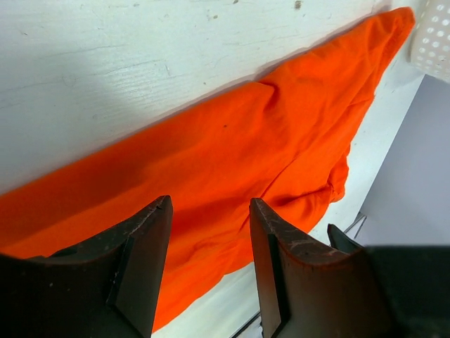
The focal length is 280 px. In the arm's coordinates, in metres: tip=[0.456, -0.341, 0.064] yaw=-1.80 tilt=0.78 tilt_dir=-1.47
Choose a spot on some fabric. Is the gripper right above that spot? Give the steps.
Fabric: pixel (271, 140)
Going straight down, the gripper lands at: (173, 174)
Offset right in the picture ≈ 0.079 m
Offset up in the picture ≈ -0.002 m
Picture right, in the arm's axes = (cos(yaw), sin(yaw)) = (cos(-1.80), sin(-1.80)) = (-0.227, -0.974)
Picture up, in the arm's axes = (-sin(yaw), cos(yaw)) = (0.974, -0.227)
Move = offset right × picture right + offset up × picture up = 0.079 × (-0.227, -0.974) + (-0.002) × (0.974, -0.227) = (-0.020, -0.076) m
Goal = tip + move = (0.456, -0.341) + (-0.020, -0.076) = (0.436, -0.417) m
Length of the move = √((-0.020)² + (-0.076)²) = 0.079 m
Lined up (within 0.02 m)? 0.079 ≥ 0.02, so no
